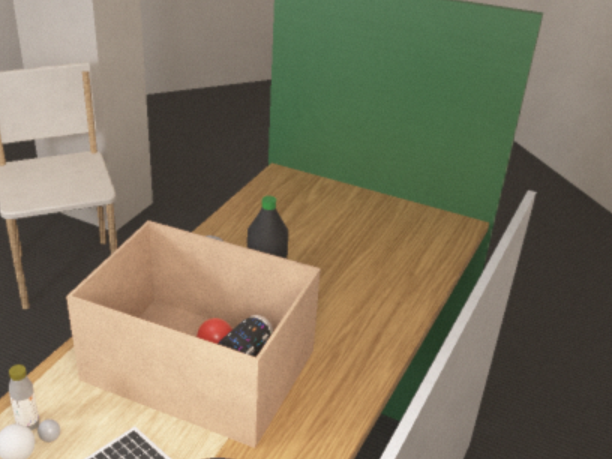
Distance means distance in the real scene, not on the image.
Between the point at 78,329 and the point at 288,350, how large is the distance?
0.410 meters

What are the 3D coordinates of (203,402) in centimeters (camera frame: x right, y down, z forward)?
(-19.3, 32.6, 142.4)

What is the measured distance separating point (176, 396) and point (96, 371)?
0.184 m

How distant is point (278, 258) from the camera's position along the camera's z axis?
5.151 ft

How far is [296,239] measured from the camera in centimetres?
203.3

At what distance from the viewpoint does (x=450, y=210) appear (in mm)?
2189

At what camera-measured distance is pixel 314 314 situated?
62.88 inches

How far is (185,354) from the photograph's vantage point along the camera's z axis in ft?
4.515

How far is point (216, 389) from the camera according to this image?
1390mm

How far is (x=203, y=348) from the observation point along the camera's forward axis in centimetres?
135.0

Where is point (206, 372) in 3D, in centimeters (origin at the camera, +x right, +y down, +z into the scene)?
(-18.1, 26.1, 137.9)

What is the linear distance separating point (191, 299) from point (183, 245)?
0.144m

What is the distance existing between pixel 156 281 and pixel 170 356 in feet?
1.222

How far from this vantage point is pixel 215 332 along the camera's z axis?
1.500 m
